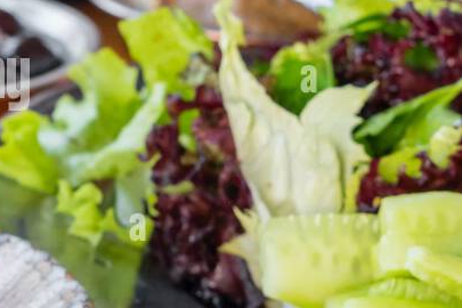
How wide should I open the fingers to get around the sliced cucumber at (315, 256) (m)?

0.027 m

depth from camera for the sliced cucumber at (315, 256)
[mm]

501 mm

